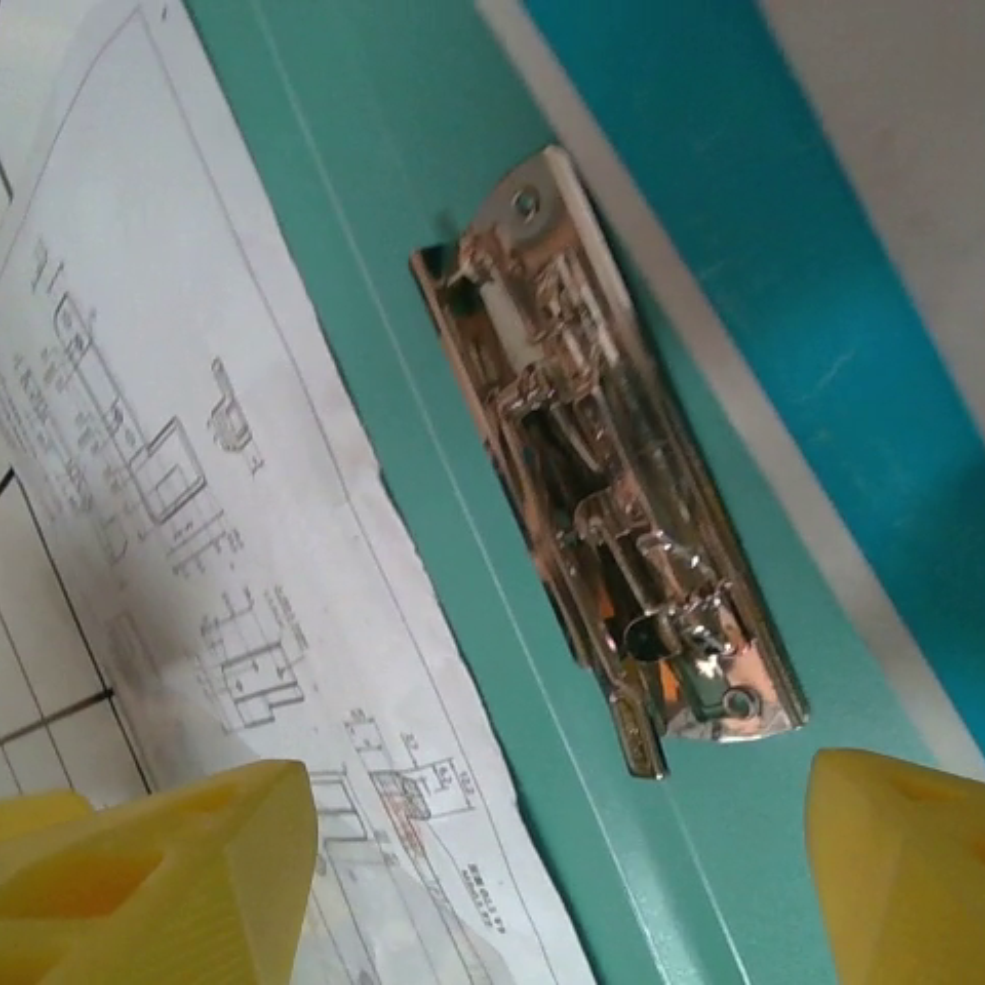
the metal clip real-world length	0.10 m.
foreground pick, the cyan sheet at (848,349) vs the folder	The cyan sheet.
the files vs the metal clip closest	The metal clip.
